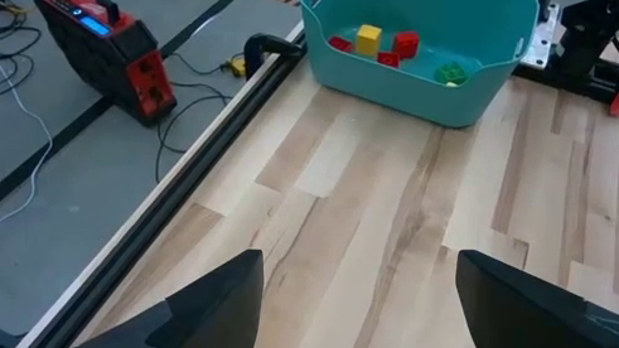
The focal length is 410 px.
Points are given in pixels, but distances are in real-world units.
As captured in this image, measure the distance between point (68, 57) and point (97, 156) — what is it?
1.571 ft

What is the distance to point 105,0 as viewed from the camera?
144.3cm

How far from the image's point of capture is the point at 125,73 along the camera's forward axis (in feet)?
4.85

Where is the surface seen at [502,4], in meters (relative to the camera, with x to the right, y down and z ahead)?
(0.256, -0.225, 0.540)

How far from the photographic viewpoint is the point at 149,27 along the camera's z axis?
6.927 feet

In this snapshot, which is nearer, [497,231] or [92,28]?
[497,231]

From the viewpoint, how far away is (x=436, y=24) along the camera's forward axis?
0.60 metres

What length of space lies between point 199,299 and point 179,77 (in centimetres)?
193.5

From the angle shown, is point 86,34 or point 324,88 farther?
point 86,34

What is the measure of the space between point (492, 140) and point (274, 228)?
30.3 cm

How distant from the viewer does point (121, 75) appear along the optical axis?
1503 mm

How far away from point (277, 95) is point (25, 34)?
81.96 inches

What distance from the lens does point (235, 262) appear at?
0.319 ft

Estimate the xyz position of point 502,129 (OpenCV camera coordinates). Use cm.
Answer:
(25.5, -5.9, 53.3)

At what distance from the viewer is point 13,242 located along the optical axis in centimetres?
136.7

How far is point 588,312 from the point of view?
66mm

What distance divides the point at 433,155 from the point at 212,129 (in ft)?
0.90

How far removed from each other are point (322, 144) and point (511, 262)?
0.834 feet

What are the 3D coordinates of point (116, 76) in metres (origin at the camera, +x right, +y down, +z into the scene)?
(-0.707, -0.357, 1.537)

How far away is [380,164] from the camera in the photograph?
494mm

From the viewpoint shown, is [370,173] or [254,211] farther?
[370,173]

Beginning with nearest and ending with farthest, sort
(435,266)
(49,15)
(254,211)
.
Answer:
(435,266), (254,211), (49,15)

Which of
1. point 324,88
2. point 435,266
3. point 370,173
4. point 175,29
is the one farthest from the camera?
point 175,29
